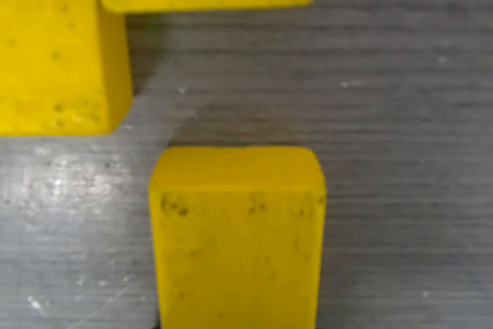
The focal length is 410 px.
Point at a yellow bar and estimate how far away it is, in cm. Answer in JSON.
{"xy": [235, 201], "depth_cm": 6.5}
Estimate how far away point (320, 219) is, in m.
0.068
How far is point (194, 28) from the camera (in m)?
0.068
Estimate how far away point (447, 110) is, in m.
0.075
